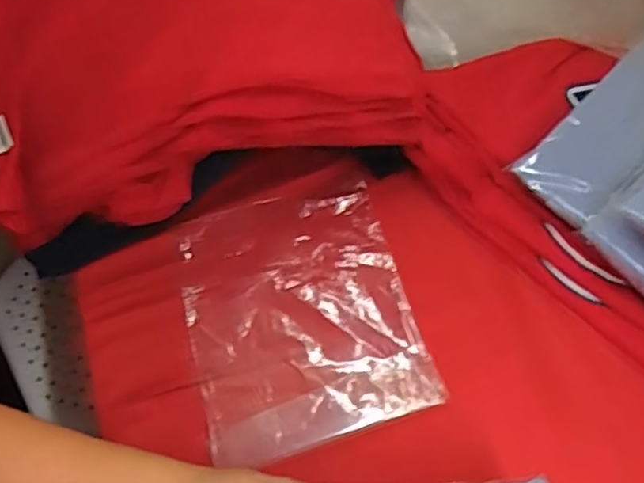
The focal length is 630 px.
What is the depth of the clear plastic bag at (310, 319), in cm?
66.7
